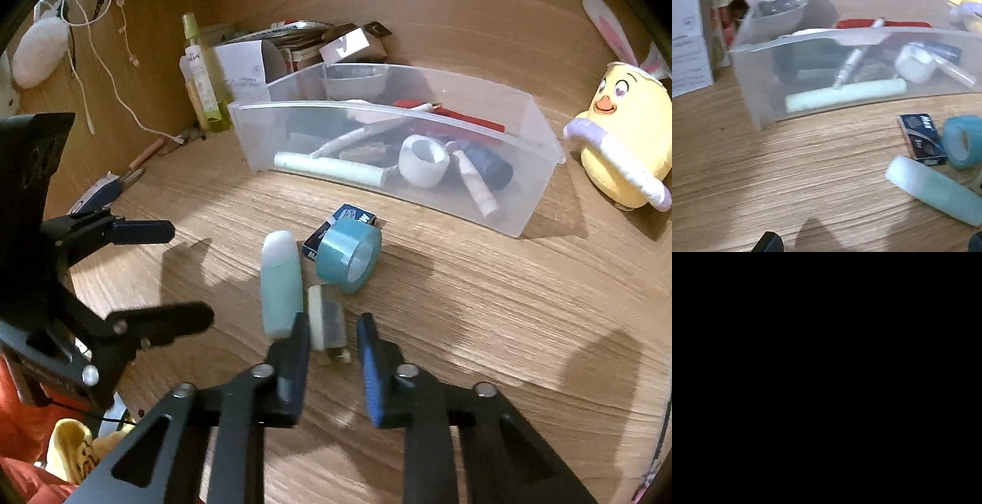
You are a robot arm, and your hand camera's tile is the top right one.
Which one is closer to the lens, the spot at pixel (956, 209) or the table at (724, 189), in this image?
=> the spot at pixel (956, 209)
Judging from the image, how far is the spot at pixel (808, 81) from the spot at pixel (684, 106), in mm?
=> ~175 millimeters
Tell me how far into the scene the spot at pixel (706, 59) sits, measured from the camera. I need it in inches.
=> ~9.8 inches
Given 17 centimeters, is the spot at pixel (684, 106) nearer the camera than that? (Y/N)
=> N
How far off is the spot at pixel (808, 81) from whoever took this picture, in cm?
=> ~18.2 centimeters
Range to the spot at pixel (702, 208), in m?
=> ~0.149 meters
